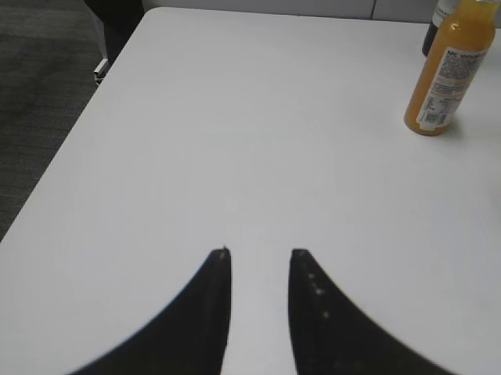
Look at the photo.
Measured from the fingertips, the bottle at [465, 35] is 379 mm away.
